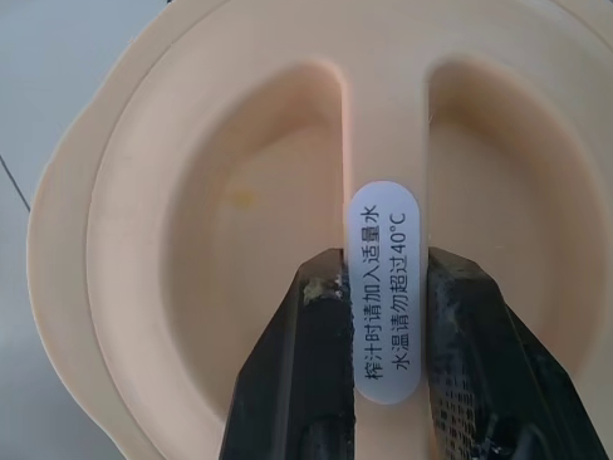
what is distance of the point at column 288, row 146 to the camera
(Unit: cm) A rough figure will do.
11 centimeters

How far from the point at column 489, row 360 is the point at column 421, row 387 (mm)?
27 millimeters

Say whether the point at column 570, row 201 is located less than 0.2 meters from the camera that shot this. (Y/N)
Y

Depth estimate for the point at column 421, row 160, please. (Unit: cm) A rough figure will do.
9 centimeters

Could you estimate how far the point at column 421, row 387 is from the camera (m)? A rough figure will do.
0.09 meters

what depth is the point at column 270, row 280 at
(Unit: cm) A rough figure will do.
11 centimeters

